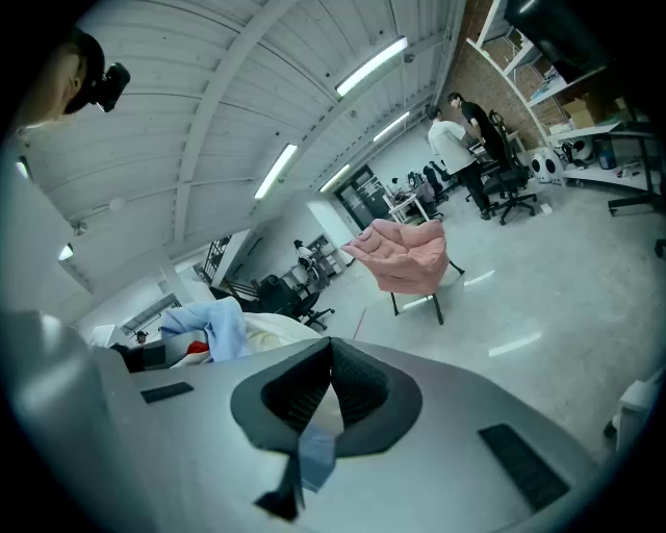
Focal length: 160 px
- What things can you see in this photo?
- There is a pink padded chair, black office chairs, desks, shelves, a dark screen, ceiling lights, several people, and some blue and white fabric.
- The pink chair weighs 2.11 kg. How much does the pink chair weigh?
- 2.11 kg
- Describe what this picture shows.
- A tilted fisheye view from a gripper shows a bright workspace with a white ceiling and a shiny floor, where a pink padded chair stands in the middle and people are near desks and office chairs in the background.
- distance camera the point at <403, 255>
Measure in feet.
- 3.2 ft
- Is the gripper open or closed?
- The gripper's dark jaws look closed, with their tips close together.
